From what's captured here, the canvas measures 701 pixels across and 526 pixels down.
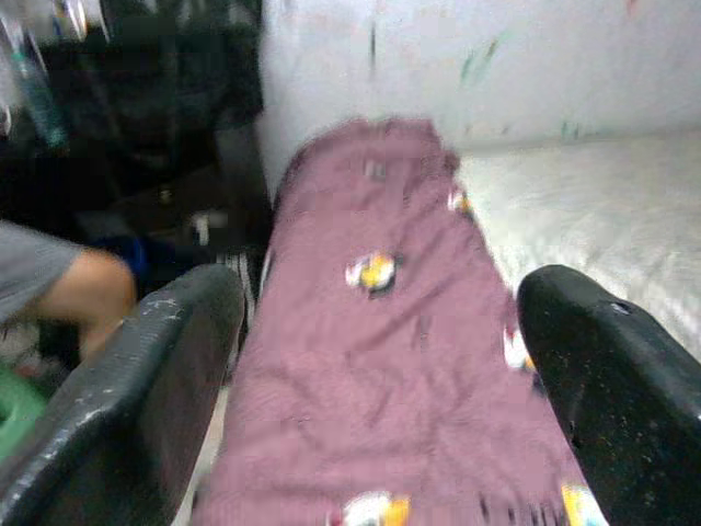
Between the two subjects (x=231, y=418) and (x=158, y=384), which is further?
(x=231, y=418)

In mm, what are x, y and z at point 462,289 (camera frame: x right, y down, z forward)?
(175, 45, 723)

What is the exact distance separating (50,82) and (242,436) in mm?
890

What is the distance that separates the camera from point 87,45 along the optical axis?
90.4 centimetres

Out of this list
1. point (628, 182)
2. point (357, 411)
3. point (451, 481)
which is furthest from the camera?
point (628, 182)

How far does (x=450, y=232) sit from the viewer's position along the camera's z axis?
889 mm

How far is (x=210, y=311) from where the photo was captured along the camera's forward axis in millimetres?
80

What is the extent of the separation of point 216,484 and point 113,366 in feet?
1.68

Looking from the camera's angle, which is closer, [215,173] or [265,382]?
[265,382]

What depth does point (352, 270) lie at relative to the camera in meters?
0.82

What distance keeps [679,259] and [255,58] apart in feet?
3.24

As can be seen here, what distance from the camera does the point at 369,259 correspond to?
0.85 meters

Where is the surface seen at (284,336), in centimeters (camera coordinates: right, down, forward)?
(-11.0, 11.7, 69.7)

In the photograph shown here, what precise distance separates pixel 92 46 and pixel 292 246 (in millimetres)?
573

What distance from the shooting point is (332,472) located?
47.7cm

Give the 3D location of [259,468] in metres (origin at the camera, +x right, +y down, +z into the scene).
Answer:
(-0.107, 0.231, 0.497)

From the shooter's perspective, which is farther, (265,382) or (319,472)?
(265,382)

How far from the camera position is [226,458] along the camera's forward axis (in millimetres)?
527

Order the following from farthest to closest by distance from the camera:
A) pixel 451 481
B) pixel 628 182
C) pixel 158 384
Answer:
pixel 628 182 → pixel 451 481 → pixel 158 384

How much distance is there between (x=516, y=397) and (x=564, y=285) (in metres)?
0.49

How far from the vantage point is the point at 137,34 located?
2.939 feet

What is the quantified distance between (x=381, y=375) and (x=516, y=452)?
19.4cm

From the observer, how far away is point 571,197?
3.329 ft
